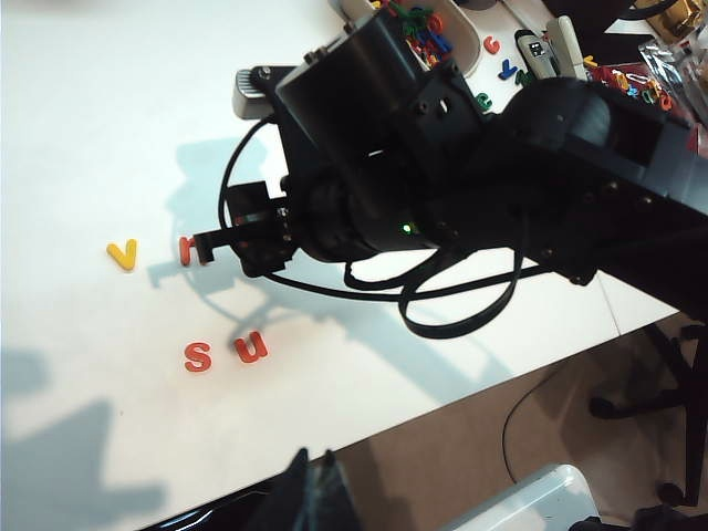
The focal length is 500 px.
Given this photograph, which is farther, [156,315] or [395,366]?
[395,366]

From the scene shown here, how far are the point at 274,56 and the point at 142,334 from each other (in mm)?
312

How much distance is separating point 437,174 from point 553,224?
52mm

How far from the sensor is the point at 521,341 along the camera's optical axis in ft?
1.864

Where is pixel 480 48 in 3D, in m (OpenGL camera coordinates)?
(0.139, 0.259, -0.597)

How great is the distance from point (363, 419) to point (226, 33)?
1.319ft

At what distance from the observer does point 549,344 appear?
1.920 ft

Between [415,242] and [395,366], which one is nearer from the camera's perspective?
[415,242]

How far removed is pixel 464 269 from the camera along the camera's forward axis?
1.834 ft

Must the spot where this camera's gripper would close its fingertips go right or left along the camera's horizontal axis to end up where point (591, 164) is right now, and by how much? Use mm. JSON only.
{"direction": "right", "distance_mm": 87}

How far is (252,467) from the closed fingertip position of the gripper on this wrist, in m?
0.345

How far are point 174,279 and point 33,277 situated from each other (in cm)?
9.8

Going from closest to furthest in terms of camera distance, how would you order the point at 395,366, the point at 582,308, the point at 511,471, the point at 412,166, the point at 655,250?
the point at 655,250 → the point at 412,166 → the point at 395,366 → the point at 582,308 → the point at 511,471

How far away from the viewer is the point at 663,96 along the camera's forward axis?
0.843 m

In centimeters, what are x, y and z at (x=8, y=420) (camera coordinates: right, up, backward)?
(-24.4, -10.6, -34.5)

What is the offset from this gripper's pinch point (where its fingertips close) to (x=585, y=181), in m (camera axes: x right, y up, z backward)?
(0.087, 0.067, -0.081)

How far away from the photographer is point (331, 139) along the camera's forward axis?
218 mm

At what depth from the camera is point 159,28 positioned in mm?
477

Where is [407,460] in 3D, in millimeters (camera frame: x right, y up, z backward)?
(110, -482, -1252)

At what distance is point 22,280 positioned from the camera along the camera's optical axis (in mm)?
372

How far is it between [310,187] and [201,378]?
0.666 ft

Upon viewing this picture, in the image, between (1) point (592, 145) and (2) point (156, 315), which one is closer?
(1) point (592, 145)

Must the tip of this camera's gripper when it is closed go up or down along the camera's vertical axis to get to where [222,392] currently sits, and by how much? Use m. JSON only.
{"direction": "down", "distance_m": 0.065}

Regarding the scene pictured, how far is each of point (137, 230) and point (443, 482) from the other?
110.7cm

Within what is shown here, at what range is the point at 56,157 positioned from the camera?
40.6cm

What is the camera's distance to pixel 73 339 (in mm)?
376

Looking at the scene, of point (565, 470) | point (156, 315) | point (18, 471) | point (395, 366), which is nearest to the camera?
point (18, 471)
